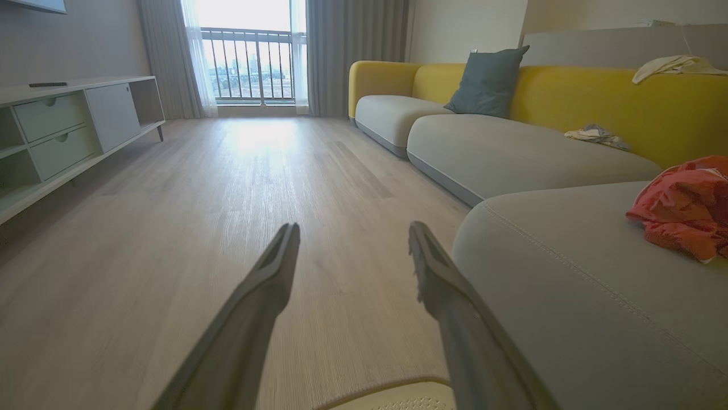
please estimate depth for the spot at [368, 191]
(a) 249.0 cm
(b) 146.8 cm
(b) 146.8 cm
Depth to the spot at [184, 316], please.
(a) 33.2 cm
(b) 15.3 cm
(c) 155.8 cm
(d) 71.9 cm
(d) 71.9 cm
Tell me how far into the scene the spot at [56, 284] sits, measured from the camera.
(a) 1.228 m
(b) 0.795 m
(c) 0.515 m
(b) 0.795 m
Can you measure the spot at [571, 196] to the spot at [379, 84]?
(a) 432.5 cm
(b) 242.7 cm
(b) 242.7 cm
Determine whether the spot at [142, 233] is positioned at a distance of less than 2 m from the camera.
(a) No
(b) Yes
(b) Yes
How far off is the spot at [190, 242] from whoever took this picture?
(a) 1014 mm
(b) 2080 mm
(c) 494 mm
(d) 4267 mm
(a) 1014 mm
